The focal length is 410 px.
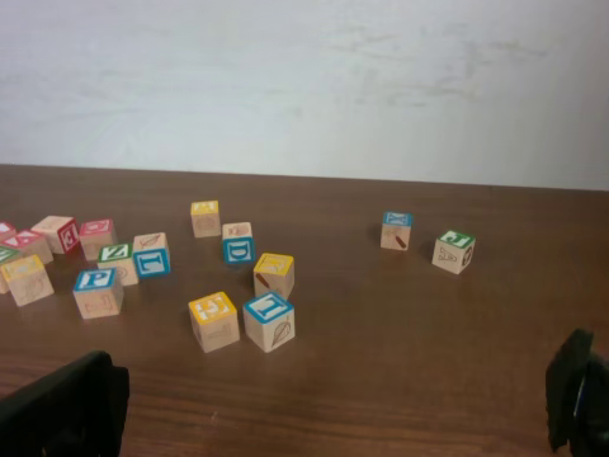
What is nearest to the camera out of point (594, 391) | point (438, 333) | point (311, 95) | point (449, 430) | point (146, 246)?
point (594, 391)

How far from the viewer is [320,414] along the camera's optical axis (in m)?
0.28

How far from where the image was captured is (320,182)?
0.62m

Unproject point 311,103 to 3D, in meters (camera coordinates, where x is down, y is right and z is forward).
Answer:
(-0.177, 0.010, 0.584)

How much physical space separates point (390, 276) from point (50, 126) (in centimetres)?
57.6

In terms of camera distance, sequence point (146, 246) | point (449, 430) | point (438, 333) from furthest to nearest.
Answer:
point (146, 246) > point (438, 333) > point (449, 430)

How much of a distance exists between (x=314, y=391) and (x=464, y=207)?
359 mm

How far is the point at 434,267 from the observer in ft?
1.41

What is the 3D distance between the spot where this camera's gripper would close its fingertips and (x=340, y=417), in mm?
207

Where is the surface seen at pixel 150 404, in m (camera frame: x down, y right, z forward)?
(0.122, -0.107, 0.289)

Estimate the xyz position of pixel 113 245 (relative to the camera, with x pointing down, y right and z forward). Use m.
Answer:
(0.017, -0.190, 0.414)

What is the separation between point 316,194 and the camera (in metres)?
0.58

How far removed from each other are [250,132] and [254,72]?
0.09m

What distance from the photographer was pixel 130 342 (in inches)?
13.43

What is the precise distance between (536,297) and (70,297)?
440 millimetres

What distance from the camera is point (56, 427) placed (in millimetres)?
69

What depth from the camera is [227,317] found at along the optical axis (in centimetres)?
32.2

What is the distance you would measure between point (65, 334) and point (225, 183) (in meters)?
0.32

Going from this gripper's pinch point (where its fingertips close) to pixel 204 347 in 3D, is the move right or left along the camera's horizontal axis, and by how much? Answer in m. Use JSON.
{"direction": "left", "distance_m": 0.081}

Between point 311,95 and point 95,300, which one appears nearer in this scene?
point 95,300

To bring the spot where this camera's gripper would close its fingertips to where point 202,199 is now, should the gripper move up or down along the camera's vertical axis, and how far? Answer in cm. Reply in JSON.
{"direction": "up", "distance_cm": 7.4}

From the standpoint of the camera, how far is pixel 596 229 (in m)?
0.50

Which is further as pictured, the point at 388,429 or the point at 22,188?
the point at 22,188

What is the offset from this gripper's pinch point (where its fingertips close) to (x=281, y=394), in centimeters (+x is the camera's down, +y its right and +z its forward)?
(8.4, -1.9, 20.0)

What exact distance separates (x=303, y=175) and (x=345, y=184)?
0.231 ft

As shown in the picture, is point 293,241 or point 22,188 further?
point 22,188

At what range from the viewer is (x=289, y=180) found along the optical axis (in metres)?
0.63
